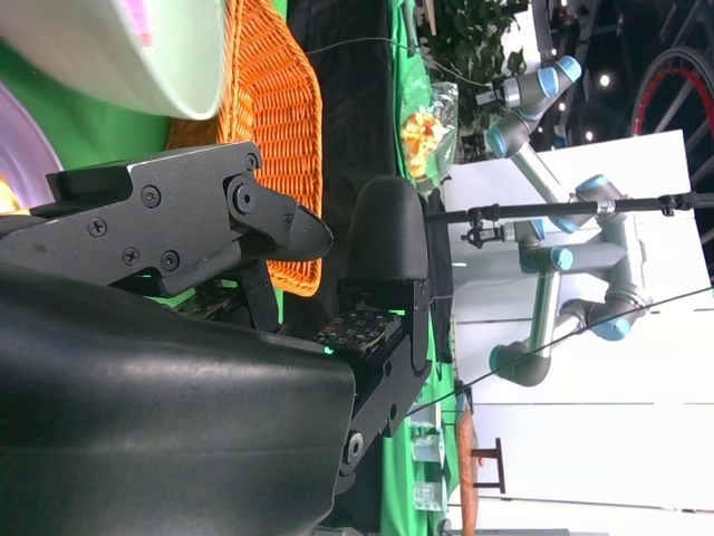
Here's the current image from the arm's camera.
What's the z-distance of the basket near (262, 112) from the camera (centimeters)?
Its depth is about 53 centimeters.
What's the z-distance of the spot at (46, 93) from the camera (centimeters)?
Its depth is about 28 centimeters.
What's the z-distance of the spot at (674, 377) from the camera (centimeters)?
Its depth is about 158 centimeters.
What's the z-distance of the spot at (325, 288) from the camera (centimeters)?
Its depth is about 85 centimeters.
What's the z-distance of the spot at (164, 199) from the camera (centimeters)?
Its depth is about 10 centimeters.
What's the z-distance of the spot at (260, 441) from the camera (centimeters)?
Its depth is about 8 centimeters.
